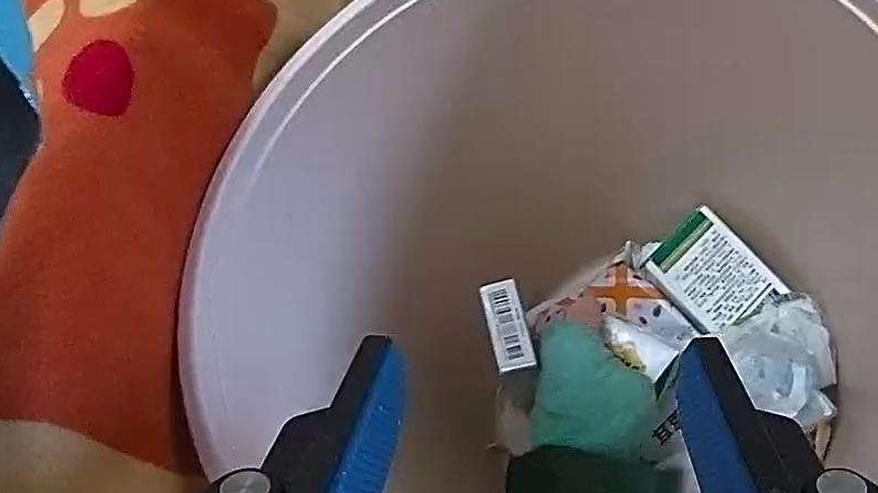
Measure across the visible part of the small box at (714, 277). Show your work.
True span ≈ 5.3 cm
Edge pixels: (681, 310), (747, 245)
Apparent span = √((747 - 681)² + (310 - 245)²) = 93 px
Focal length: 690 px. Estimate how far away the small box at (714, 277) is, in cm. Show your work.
Distance from the camera = focal length · true span / apparent span = 690 · 5.3 / 93 = 39.3 cm
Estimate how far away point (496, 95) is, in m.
0.318
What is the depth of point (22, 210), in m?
0.159
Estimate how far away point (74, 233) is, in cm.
15.8
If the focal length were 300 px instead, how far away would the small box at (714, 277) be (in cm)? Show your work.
Distance from the camera = focal length · true span / apparent span = 300 · 5.3 / 93 = 17.1 cm
